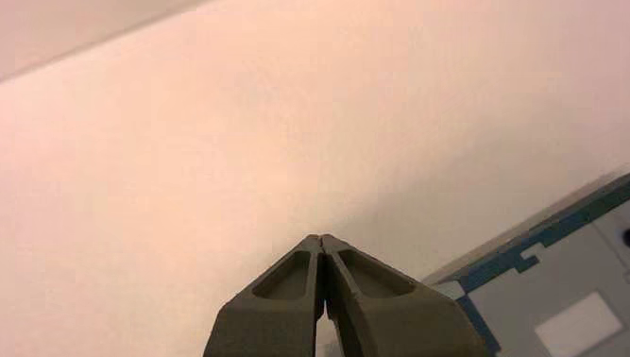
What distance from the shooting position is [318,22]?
450 millimetres

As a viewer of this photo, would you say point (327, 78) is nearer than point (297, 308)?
No

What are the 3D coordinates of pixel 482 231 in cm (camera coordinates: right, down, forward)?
(14.8, 4.8, 37.1)

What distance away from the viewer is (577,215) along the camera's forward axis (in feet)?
0.94

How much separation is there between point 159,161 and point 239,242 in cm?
11.8

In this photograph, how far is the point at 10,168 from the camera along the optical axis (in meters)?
0.40

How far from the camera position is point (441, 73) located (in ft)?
1.40

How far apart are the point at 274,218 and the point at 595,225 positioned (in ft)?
0.81

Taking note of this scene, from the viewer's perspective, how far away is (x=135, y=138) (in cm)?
40.9

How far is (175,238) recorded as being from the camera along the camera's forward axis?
14.77 inches

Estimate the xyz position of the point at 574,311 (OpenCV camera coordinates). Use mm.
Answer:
(164, 84, 265)

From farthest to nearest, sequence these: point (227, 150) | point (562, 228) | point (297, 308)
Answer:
1. point (227, 150)
2. point (562, 228)
3. point (297, 308)

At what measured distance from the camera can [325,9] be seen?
0.46 m

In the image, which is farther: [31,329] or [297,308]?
[31,329]

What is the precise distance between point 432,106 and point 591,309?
222 millimetres

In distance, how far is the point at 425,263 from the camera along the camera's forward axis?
0.36 meters

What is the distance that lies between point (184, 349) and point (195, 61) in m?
0.29

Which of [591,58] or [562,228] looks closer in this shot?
[562,228]

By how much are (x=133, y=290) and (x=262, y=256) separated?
120 millimetres

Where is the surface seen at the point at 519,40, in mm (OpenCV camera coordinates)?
(213, -144, 436)

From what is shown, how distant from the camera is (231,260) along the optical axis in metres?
0.37

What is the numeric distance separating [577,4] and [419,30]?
0.560 ft

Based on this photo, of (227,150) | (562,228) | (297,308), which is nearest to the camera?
(297,308)
